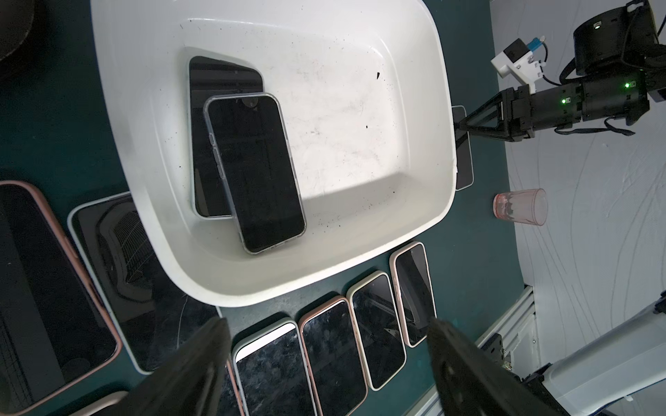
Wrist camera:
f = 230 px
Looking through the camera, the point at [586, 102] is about 30.1 cm away.
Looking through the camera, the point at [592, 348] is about 34.7 cm away.
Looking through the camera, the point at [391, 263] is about 35.7 cm away.
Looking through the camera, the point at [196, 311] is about 22.3 cm away.
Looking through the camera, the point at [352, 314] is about 31.1 cm away.
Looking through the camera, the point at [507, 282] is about 56.1 cm away.
